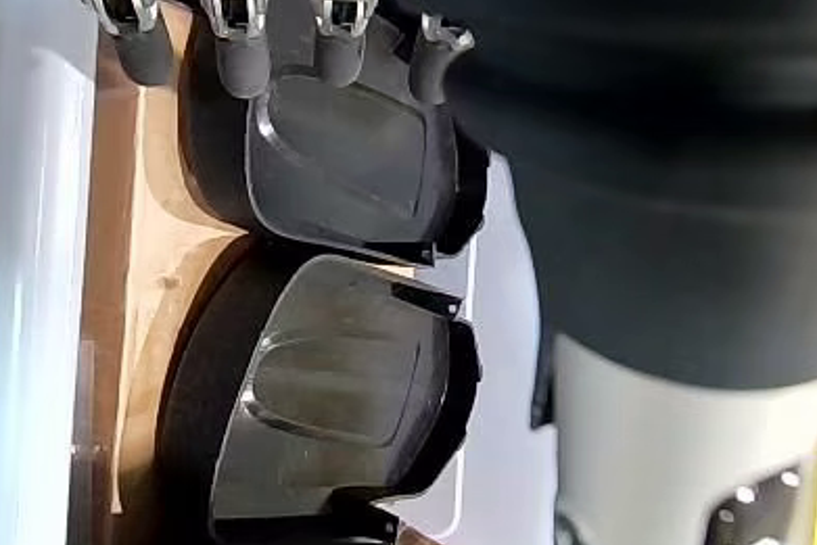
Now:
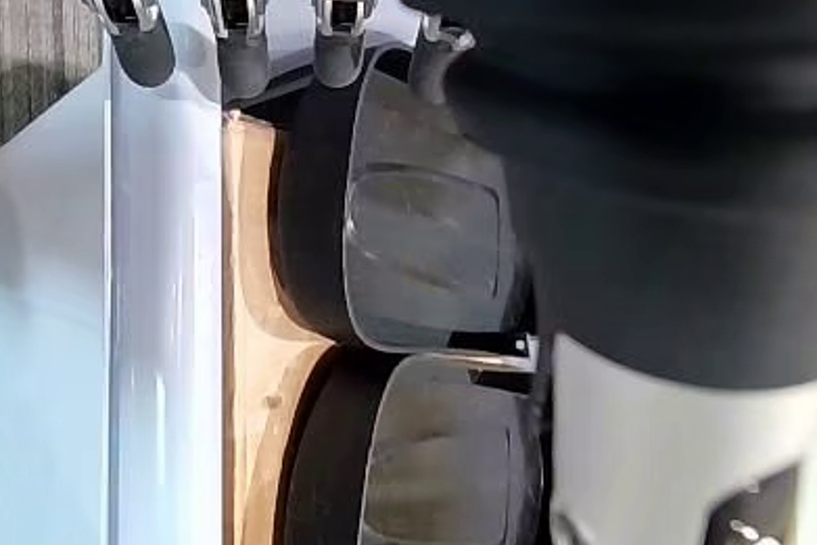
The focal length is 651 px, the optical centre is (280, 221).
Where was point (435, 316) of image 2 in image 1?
[349, 224]
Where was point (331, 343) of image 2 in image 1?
[239, 232]
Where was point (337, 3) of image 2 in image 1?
on the gripper
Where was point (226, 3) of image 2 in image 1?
on the gripper
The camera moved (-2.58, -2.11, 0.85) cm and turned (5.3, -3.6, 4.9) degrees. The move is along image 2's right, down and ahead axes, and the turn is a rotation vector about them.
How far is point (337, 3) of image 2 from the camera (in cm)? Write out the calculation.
Match in image 1: it moves with the camera, so can't triangulate
Estimated depth ≈ 15.4 cm
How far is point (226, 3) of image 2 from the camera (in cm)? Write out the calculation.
Match in image 1: it moves with the camera, so can't triangulate
Estimated depth ≈ 15.3 cm
